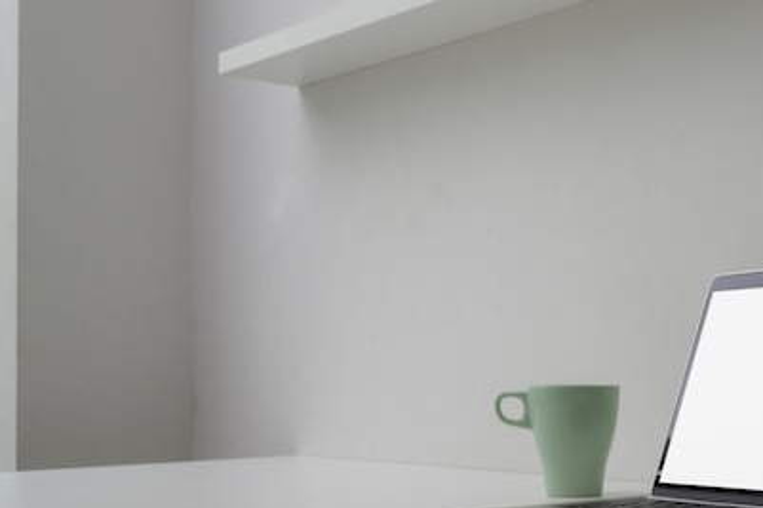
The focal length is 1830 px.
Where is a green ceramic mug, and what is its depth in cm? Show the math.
Location: (567, 434)
Edges: (543, 387), (600, 493)
Span in the image = √((600 − 543)² + (493 − 387)²) = 120 px
Real span ≈ 10.5 cm
Depth = focal length × real span ÷ span in the image = 1830 × 10.5 ÷ 120 = 160.1 cm
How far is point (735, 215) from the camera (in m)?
1.701
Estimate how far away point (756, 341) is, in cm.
151.1
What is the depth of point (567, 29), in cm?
190.0
